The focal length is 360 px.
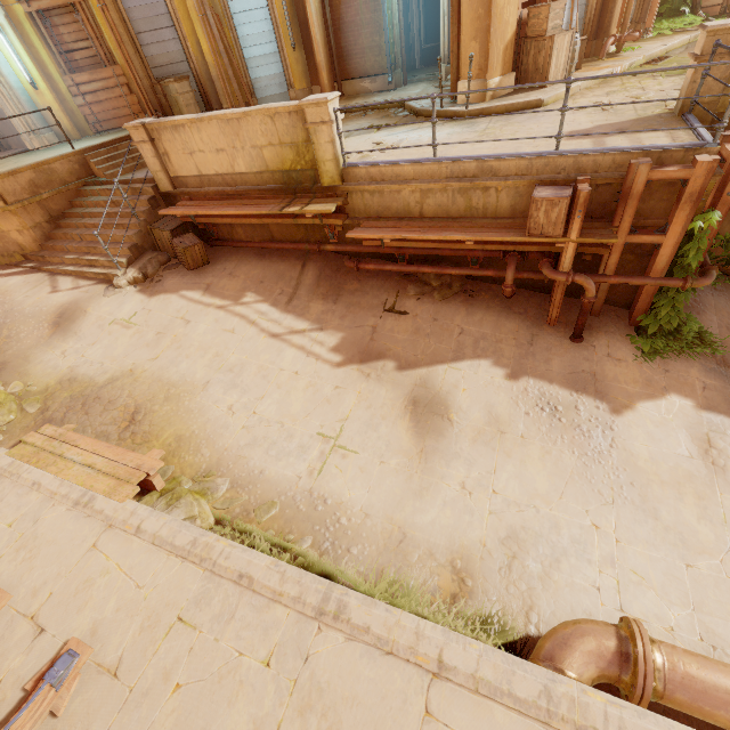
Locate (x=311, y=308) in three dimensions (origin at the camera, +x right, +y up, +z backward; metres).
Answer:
(-1.19, 1.27, -8.22)

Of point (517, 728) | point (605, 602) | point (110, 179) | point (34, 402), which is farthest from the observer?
point (110, 179)

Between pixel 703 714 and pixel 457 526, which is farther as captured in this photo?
pixel 457 526

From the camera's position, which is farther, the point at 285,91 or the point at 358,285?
the point at 285,91

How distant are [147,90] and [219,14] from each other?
3.26 m

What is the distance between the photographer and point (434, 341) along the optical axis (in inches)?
290

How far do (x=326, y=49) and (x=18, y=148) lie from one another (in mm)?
10822

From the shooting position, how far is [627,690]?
3467mm

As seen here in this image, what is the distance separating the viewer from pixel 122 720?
3.22 meters

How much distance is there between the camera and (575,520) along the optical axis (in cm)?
518

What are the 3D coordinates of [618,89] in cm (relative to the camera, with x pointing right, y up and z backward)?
(584, 634, -841)

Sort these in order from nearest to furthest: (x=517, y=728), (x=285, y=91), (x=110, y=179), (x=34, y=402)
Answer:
(x=517, y=728)
(x=34, y=402)
(x=110, y=179)
(x=285, y=91)

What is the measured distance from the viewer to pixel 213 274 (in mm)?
9039

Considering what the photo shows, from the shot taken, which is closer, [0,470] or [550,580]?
[550,580]

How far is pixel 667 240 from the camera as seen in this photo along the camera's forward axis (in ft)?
19.3

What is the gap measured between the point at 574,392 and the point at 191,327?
7.71 metres

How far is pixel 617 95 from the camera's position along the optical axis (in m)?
8.06

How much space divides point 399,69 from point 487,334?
1050 cm

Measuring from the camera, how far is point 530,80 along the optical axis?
9172 millimetres

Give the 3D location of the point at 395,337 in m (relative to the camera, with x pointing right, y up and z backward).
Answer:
(0.62, 0.58, -7.52)

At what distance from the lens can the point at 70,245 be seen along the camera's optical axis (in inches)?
384

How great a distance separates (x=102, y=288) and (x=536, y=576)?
34.9 feet

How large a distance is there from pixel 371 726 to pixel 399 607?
1.44 metres
